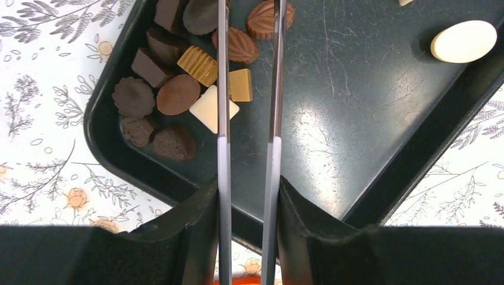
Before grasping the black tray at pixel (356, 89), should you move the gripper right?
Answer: yes
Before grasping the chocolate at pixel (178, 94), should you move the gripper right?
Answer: no
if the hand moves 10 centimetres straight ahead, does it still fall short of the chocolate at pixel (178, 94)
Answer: no
